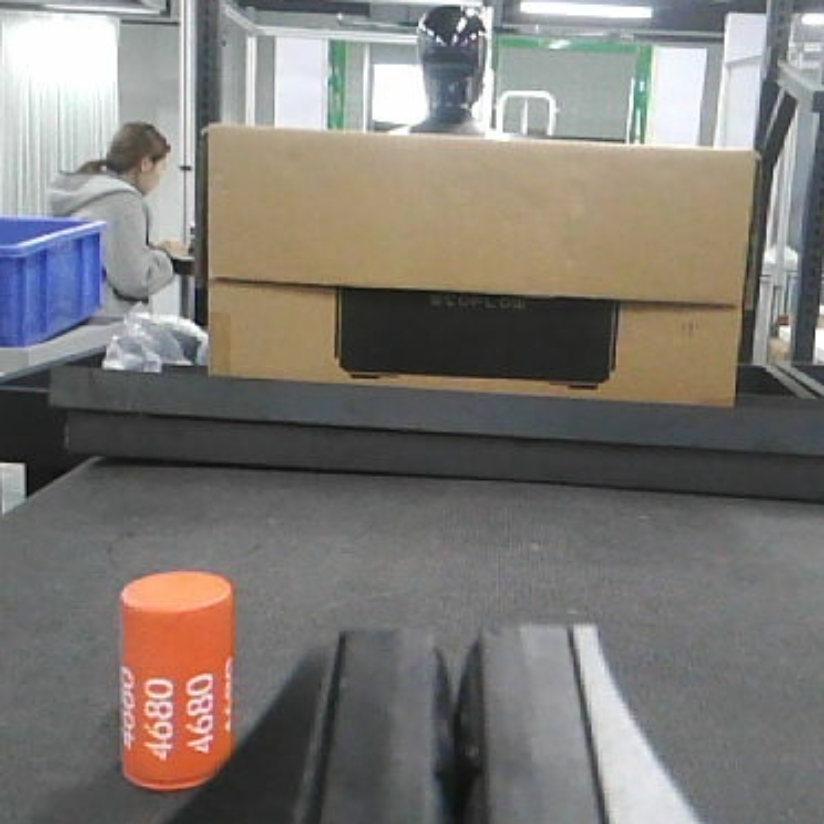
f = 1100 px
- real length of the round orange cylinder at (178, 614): 9.0 cm
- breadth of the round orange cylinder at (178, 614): 4.5 cm
